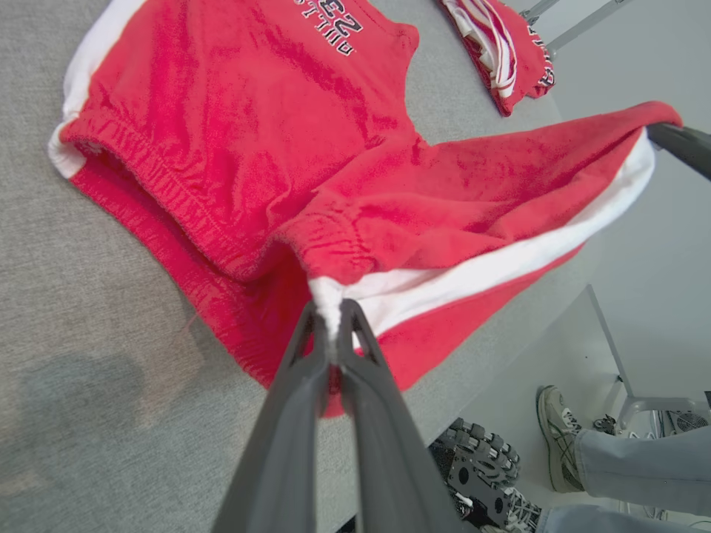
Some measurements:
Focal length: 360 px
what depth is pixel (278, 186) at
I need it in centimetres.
about 19.5 cm
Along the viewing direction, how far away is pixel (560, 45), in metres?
about 1.001 m
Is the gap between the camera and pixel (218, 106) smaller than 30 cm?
yes
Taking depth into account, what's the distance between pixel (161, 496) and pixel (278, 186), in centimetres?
about 15.8 cm
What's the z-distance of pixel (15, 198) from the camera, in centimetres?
about 14.0 cm
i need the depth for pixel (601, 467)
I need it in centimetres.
about 90.6 cm
